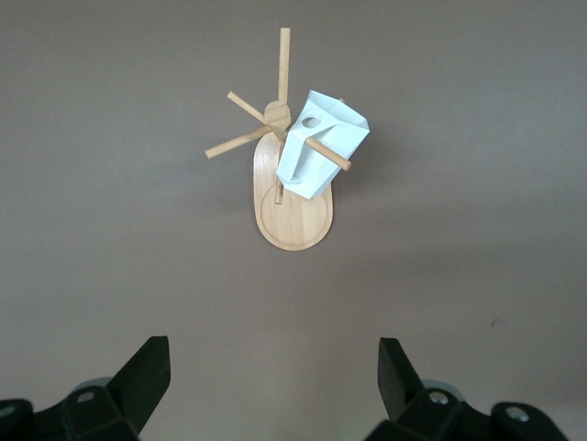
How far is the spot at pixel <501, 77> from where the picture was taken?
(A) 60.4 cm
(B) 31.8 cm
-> A
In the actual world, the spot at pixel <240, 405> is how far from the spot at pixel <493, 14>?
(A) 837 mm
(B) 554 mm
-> A
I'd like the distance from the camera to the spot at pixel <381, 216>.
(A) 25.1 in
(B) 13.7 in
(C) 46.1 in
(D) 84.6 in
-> A
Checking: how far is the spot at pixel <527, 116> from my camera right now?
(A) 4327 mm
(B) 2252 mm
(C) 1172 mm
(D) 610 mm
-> D
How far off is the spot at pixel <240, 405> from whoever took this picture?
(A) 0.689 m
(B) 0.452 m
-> A
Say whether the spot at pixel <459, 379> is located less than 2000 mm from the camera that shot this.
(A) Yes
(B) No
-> A
